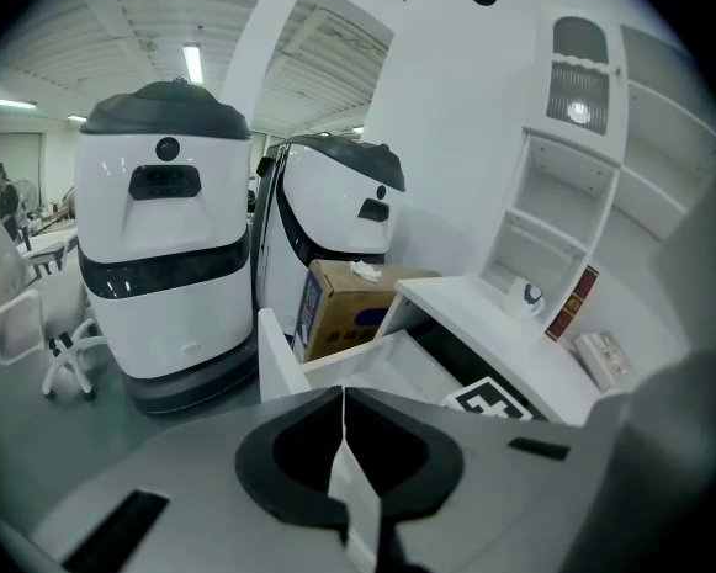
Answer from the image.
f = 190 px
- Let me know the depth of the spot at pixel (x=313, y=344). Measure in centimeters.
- It's about 50.3 cm away.
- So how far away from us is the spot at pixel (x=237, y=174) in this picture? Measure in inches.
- It's 16.5 in away.
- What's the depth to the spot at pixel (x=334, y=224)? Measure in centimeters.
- The depth is 63.6 cm.
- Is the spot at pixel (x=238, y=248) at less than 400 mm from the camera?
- No.
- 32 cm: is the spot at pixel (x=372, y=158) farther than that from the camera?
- Yes.
